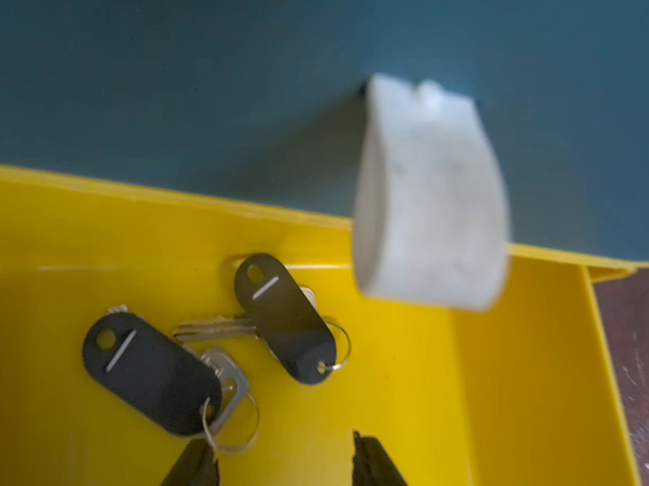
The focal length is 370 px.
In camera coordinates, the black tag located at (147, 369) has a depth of 0.123 m.
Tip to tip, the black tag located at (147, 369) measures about 0.049 m.
